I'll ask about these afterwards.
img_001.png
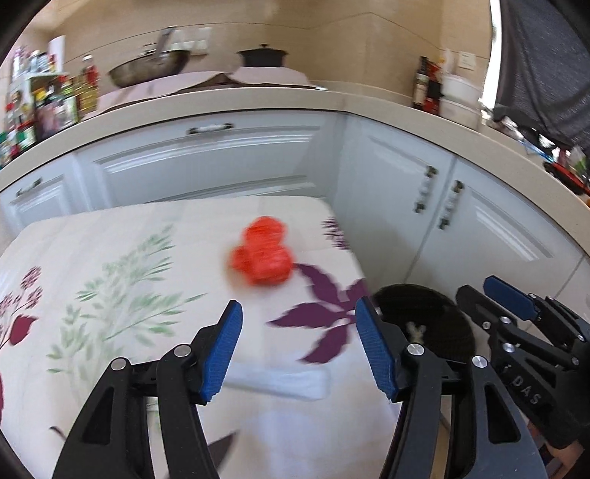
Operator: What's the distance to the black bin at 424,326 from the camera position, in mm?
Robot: 479 millimetres.
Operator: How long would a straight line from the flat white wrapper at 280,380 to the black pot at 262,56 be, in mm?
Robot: Approximately 913 millimetres.
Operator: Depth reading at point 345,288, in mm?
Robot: 232 millimetres, roughly.
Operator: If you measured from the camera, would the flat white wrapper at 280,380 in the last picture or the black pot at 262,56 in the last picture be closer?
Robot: Going with the flat white wrapper.
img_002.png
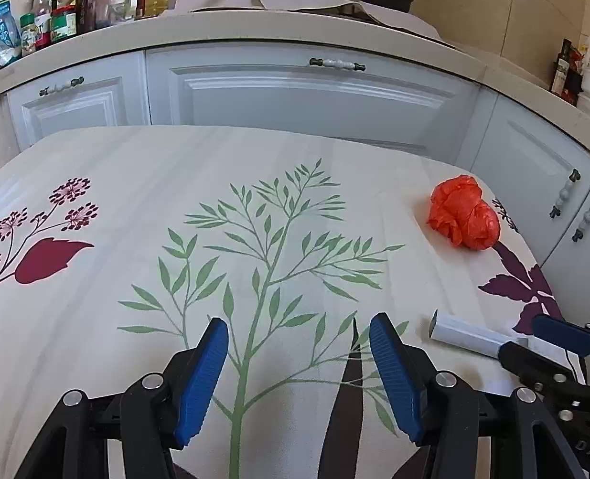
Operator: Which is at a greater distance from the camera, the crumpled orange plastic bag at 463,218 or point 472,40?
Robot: Point 472,40 is deeper.
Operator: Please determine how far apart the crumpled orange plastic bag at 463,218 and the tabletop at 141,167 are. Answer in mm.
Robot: My estimate is 323 millimetres.
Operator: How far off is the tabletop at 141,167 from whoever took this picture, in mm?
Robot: 285 millimetres.
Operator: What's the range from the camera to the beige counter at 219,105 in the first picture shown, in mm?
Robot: Around 482 millimetres.
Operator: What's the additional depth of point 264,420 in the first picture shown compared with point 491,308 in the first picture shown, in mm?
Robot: By about 26 millimetres.
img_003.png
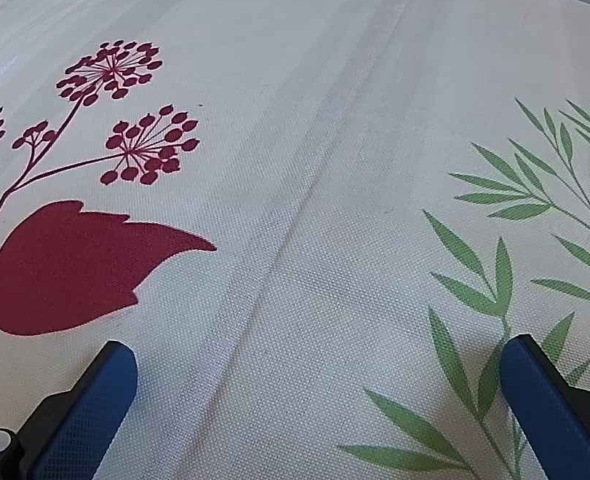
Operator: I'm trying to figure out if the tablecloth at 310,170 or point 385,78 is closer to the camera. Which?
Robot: The tablecloth at 310,170, I think.
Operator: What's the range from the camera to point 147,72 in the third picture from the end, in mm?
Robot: Close to 468 millimetres.
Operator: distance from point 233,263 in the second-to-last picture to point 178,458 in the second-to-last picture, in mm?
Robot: roughly 128 millimetres
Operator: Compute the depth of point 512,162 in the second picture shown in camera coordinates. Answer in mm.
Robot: About 538 millimetres from the camera.
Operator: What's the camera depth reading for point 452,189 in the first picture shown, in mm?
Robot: Around 384 millimetres.
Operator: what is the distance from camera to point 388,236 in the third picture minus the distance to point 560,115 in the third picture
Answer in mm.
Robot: Just about -29 millimetres.
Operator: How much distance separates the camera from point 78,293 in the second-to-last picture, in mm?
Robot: Roughly 157 millimetres.
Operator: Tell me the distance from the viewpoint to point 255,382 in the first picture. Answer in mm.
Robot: The camera is 150 millimetres from point 255,382 in the first picture.
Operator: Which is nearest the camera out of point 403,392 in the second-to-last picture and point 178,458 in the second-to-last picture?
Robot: Looks like point 403,392 in the second-to-last picture.
